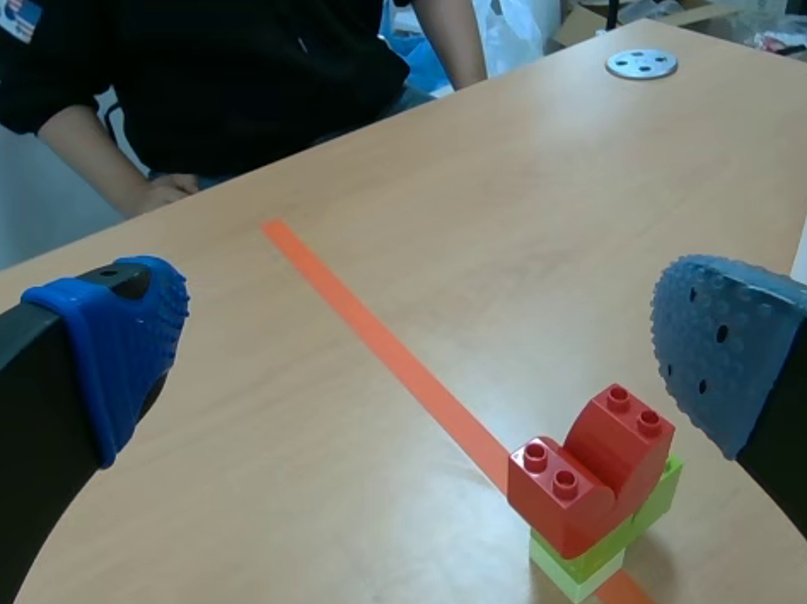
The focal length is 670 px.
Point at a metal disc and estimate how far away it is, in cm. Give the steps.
Position in the image: (640, 65)
Edge pixels: (606, 63), (678, 63)
Apparent size = 678 - 606 = 72 px
Physical size: about 7.6 cm
Depth = focal length * physical size / apparent size = 670 * 7.6 / 72 = 70.7 cm
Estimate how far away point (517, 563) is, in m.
0.326
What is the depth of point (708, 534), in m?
0.327
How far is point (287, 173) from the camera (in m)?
0.654
